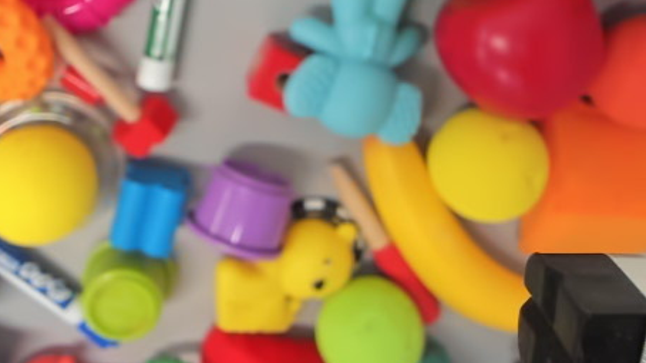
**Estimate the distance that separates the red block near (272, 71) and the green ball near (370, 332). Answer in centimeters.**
15.5 centimeters

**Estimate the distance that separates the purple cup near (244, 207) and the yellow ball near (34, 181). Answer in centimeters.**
10.9 centimeters

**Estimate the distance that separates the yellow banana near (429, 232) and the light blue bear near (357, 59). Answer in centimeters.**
11.0 centimeters

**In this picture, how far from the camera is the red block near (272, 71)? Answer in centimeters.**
37.9 centimeters

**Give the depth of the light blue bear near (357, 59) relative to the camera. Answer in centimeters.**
36.9 centimeters

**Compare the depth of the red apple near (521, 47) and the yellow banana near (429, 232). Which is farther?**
the yellow banana

